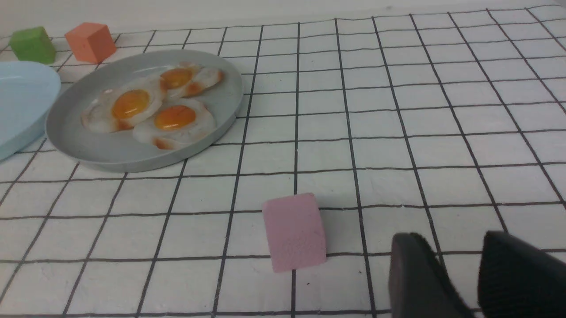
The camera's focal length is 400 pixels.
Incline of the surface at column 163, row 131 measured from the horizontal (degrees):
9
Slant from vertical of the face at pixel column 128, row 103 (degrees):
80
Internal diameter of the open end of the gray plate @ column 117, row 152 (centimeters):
17.5
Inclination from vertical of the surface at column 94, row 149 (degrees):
87
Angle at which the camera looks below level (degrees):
43
